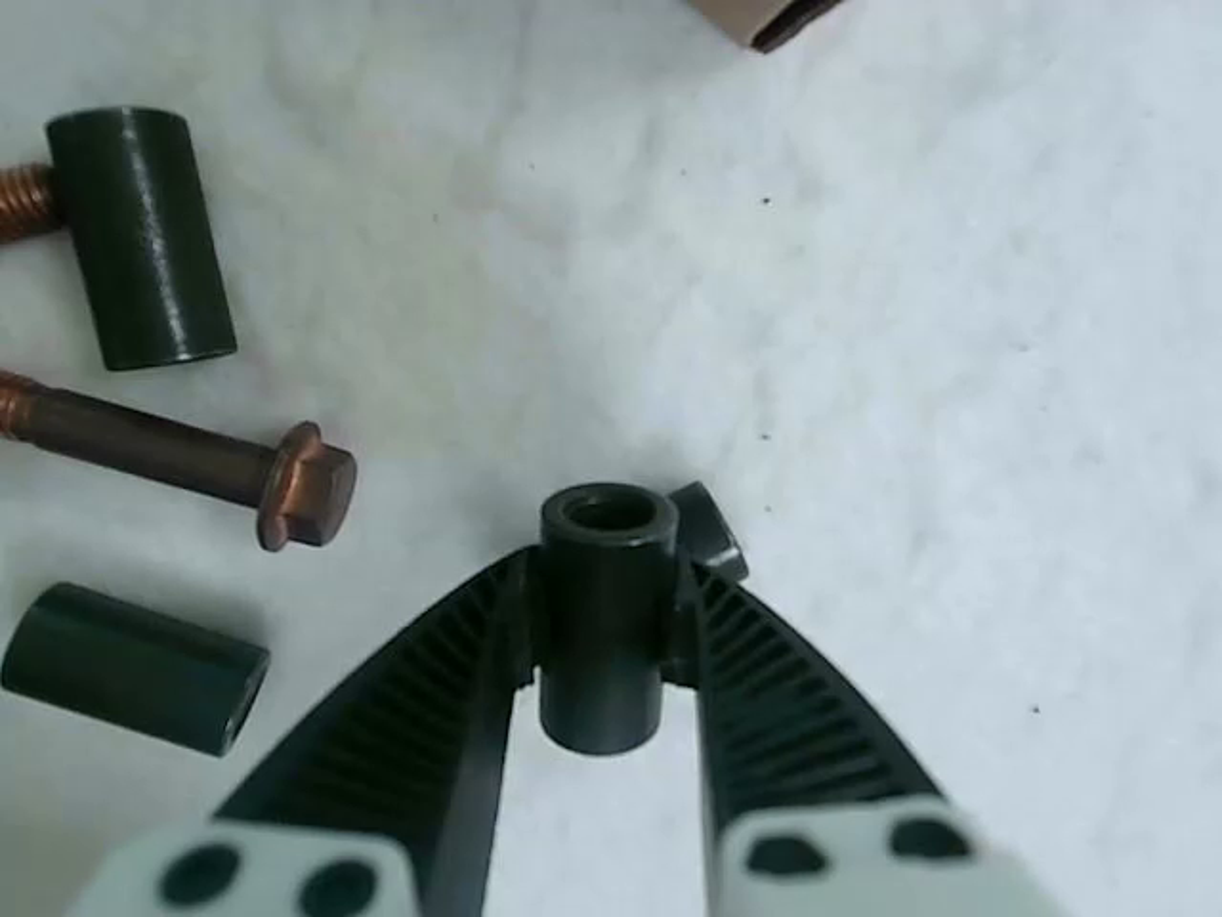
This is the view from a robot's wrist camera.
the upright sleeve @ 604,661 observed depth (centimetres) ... 12.3
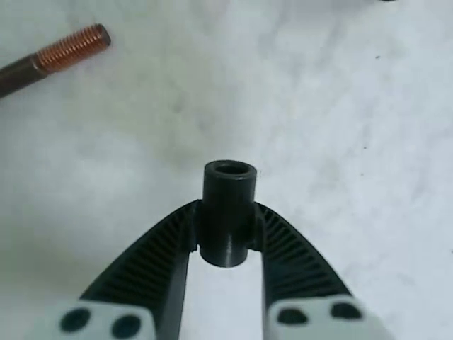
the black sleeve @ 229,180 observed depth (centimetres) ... 11.1
